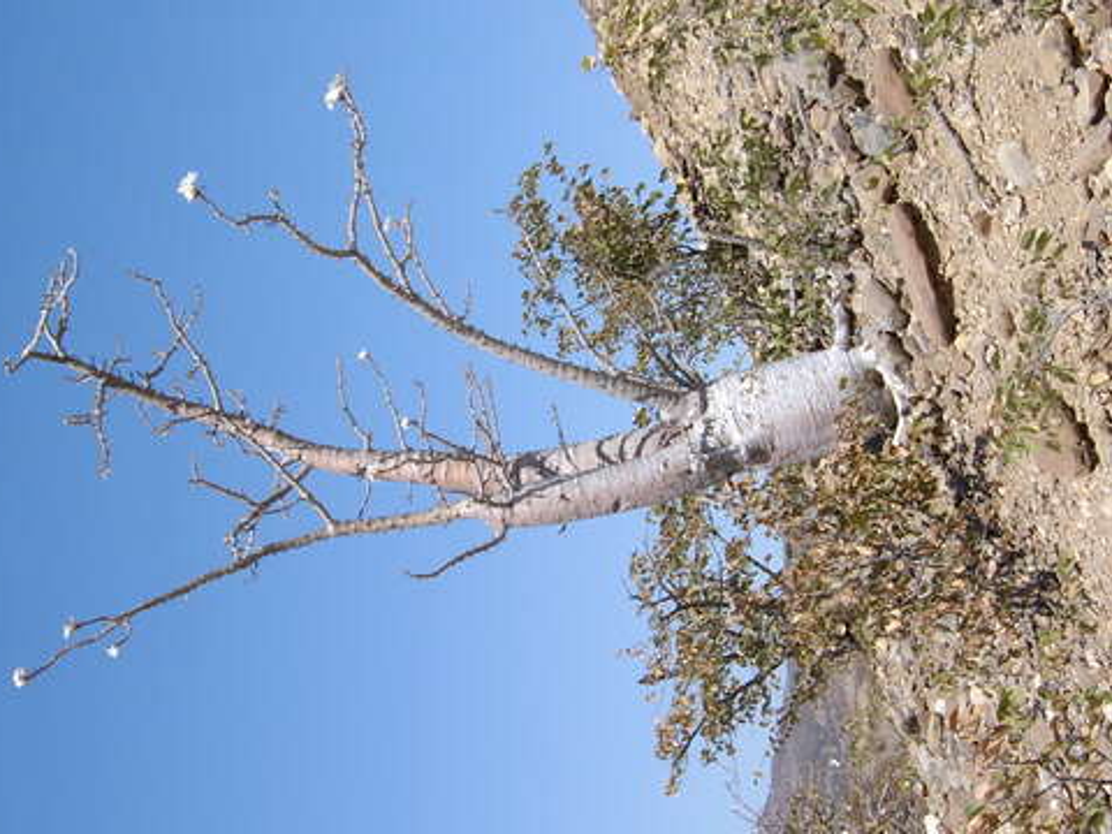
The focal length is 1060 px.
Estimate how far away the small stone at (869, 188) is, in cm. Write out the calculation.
Edges: (872, 163), (872, 207)
True span ≈ 22.5 cm
Span in pixels = 207 − 163 = 44 px
Distance from the camera = focal length × true span / span in pixels = 1060 × 22.5 / 44 = 542.0 cm
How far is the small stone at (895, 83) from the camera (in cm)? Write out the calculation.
Edges: (876, 49), (904, 121)
True span ≈ 36.8 cm
Span in pixels = √((904 − 876)² + (121 − 49)²) = 77 px
Distance from the camera = focal length × true span / span in pixels = 1060 × 36.8 / 77 = 506.6 cm
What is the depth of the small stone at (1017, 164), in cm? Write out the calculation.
Edges: (1003, 142), (1029, 187)
True span ≈ 21.5 cm
Span in pixels = √((1029 − 1003)² + (187 − 142)²) = 52 px
Distance from the camera = focal length × true span / span in pixels = 1060 × 21.5 / 52 = 438.3 cm
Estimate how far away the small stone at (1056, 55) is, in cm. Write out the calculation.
Edges: (1052, 17), (1062, 83)
True span ≈ 25.3 cm
Span in pixels = √((1062 − 1052)² + (83 − 17)²) = 67 px
Distance from the camera = focal length × true span / span in pixels = 1060 × 25.3 / 67 = 400.3 cm
